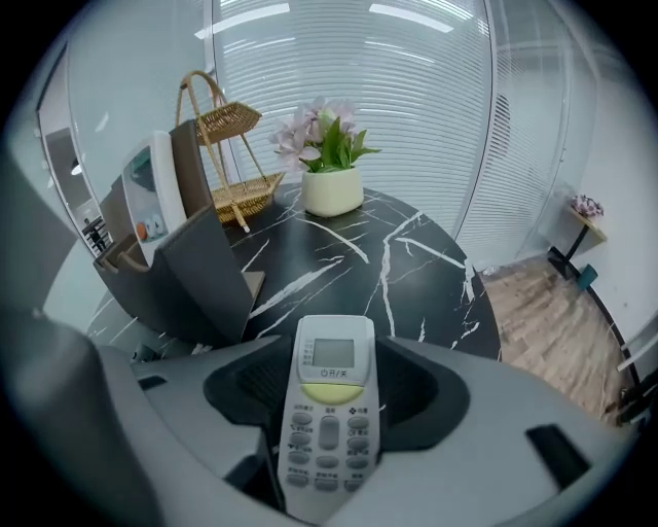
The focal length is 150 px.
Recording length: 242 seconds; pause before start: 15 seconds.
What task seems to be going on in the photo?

A gripper is holding a remote control near a round table.

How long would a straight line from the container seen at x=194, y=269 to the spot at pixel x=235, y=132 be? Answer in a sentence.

I get 13.9 in.

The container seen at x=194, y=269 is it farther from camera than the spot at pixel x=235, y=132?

No.

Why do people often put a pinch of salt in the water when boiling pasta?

They add salt to give the pasta more flavour as it cooks.

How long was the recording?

The recording was 242 seconds long.

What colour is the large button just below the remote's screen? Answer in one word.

Yellow

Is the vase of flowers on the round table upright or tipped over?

Upright

